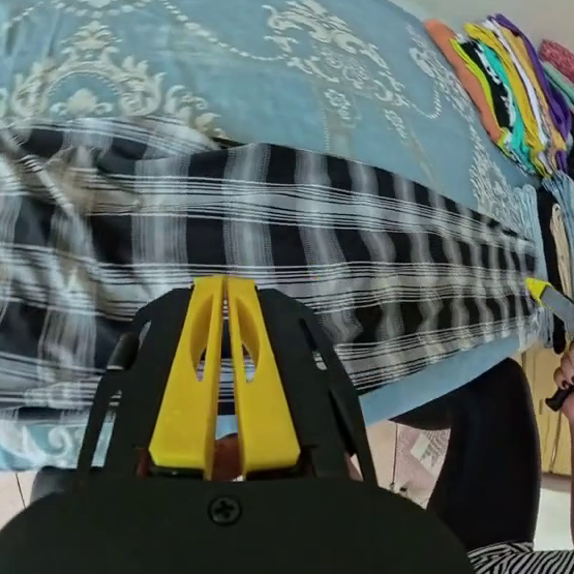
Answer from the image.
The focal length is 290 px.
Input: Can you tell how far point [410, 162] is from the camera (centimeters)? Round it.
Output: 49 centimeters
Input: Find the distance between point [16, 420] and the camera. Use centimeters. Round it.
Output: 17 centimeters
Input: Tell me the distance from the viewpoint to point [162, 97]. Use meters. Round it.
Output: 0.31 meters
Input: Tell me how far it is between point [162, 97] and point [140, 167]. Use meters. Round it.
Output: 0.13 meters
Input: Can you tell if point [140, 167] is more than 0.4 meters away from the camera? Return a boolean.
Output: false
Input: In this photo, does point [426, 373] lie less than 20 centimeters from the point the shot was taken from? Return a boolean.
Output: false
